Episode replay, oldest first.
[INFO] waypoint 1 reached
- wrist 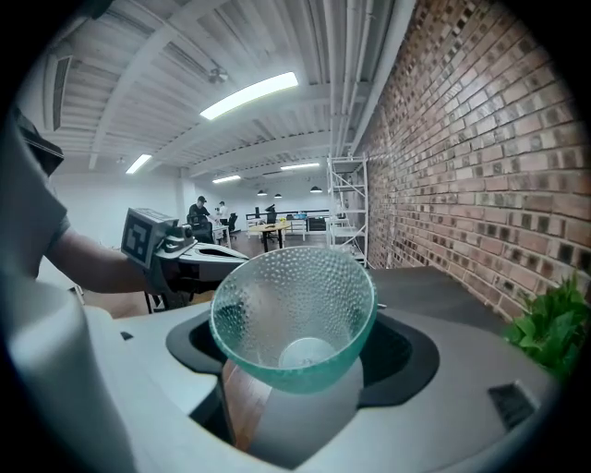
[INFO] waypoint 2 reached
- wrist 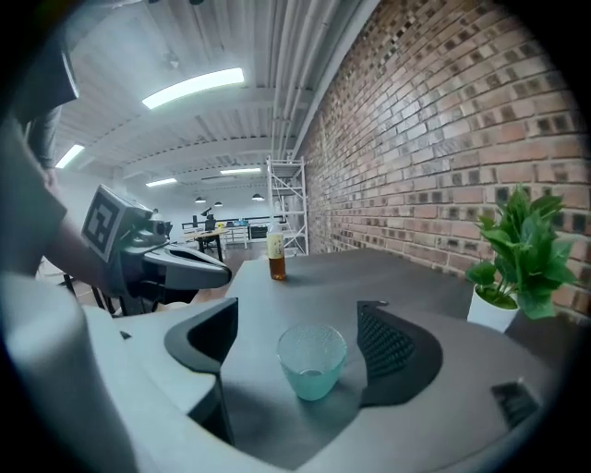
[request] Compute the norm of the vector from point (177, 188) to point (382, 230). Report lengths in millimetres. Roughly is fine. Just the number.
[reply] 5953
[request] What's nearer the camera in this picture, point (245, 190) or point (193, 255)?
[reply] point (193, 255)
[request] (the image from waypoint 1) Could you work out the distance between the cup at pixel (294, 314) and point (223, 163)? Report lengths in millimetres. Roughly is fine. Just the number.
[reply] 4753
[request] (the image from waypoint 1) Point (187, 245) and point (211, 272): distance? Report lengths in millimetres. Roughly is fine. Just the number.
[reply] 70
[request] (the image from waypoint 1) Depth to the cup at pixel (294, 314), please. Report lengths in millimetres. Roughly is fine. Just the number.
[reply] 116
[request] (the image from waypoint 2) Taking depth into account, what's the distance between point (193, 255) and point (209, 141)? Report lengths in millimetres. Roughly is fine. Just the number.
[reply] 3945
